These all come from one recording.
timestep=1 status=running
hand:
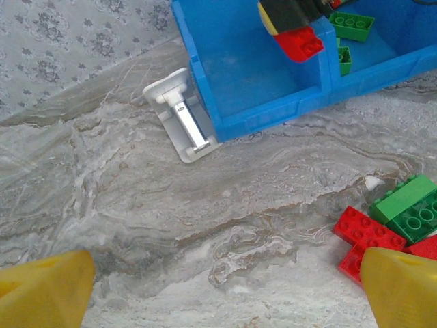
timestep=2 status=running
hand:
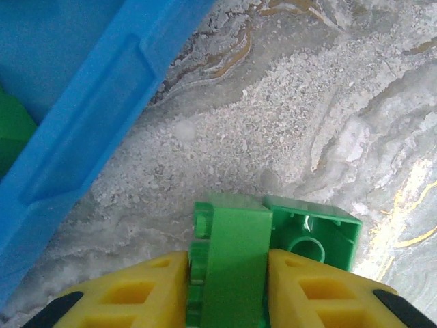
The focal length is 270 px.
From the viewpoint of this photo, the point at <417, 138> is 144 mm away.
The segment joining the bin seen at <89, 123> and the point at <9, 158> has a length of 64 mm.
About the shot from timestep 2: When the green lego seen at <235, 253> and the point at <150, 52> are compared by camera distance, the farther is the point at <150, 52>.
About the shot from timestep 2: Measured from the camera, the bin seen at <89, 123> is 103 mm away.
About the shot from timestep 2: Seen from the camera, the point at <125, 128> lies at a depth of 128 mm.
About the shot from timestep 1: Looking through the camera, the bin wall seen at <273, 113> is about 344 mm away.
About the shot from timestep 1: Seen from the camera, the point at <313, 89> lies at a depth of 335 mm.
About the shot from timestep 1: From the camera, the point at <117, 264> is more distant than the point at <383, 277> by 257 mm.
